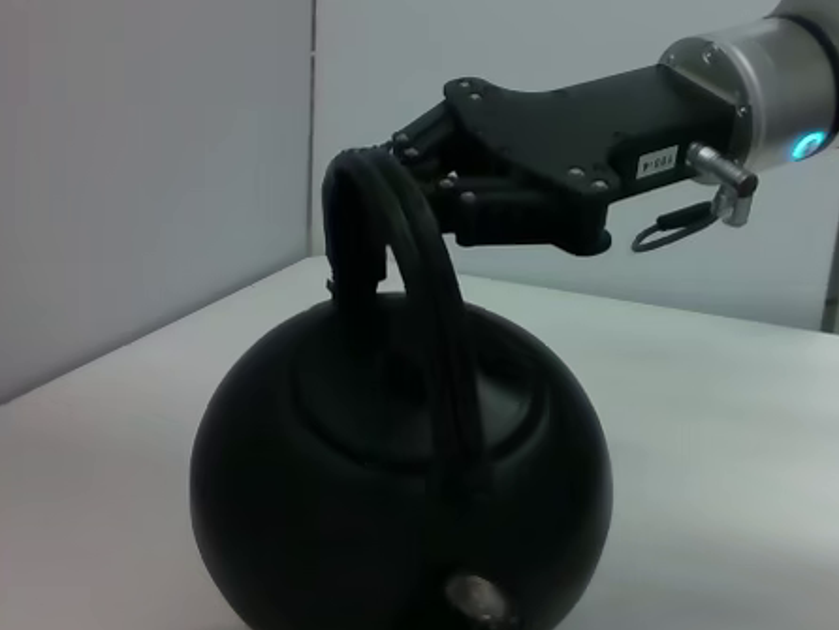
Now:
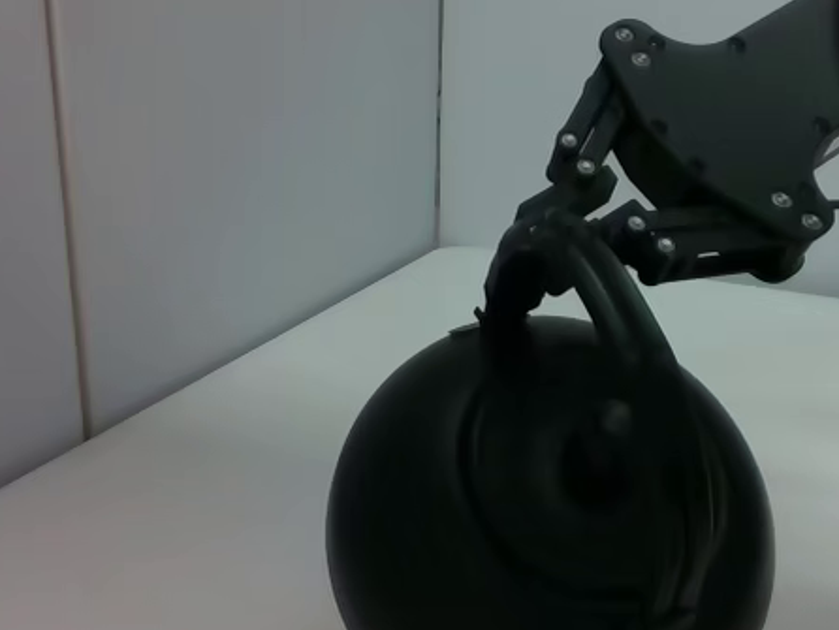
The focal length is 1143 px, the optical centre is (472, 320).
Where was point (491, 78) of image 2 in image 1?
[364, 88]
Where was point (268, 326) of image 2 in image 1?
[125, 330]
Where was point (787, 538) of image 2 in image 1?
[627, 537]
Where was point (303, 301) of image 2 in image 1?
[165, 306]
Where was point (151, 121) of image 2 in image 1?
out of view
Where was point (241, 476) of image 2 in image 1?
[84, 479]
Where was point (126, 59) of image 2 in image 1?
out of view
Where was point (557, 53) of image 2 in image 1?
[429, 66]
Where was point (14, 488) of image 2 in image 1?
out of view
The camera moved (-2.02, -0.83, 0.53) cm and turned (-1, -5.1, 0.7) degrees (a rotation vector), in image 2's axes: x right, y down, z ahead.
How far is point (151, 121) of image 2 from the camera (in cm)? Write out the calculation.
Match in image 1: out of view, so can't triangulate
Depth by eye ≈ 57.1 cm
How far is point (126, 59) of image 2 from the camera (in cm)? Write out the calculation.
Match in image 1: out of view, so can't triangulate
Depth by eye ≈ 54.8 cm
